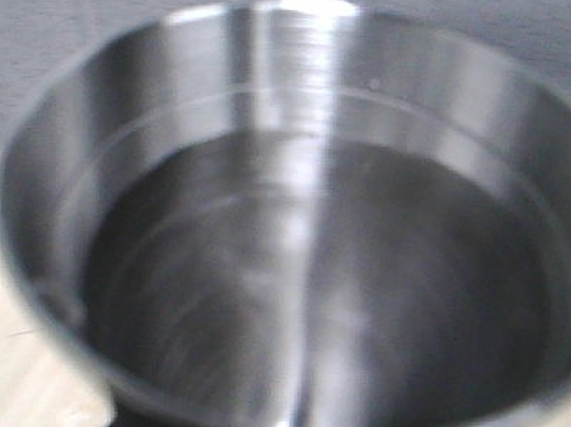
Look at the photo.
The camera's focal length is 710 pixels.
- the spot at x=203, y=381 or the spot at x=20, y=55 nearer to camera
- The spot at x=203, y=381.
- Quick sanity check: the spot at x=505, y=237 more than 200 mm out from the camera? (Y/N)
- N.
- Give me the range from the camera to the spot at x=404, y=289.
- 131 mm.
